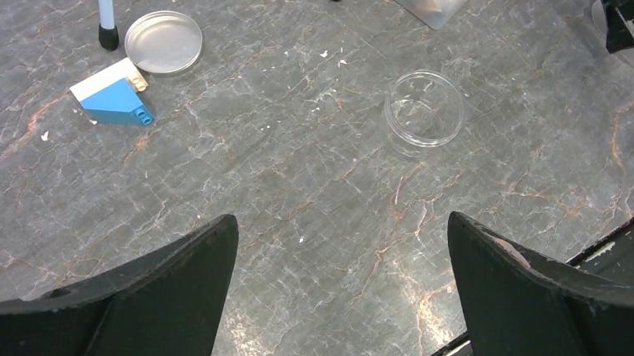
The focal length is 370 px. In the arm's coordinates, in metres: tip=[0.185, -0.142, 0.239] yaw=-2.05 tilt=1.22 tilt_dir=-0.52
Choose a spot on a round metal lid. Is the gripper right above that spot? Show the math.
Round metal lid: at (162, 39)
Spot straight below the gripper: (320, 270)
Offset right in the picture ≈ -0.187 m
Offset up in the picture ≈ 0.261 m
Picture right, in the arm's axes = (cos(yaw), sin(yaw)) = (cos(-2.05), sin(-2.05)) = (-0.461, -0.887)
Picture up, in the arm's axes = (-sin(yaw), cos(yaw)) = (0.887, -0.461)
Move = offset right × picture right + offset up × picture up = -0.187 × (-0.461, -0.887) + 0.261 × (0.887, -0.461) = (0.318, 0.046) m
New position = tip + move = (0.185, -0.142) + (0.318, 0.046) = (0.503, -0.096) m
Distance to move = √(0.318² + 0.046²) = 0.321 m
Lined up (within 0.02 m)? 0.321 ≥ 0.02, so no
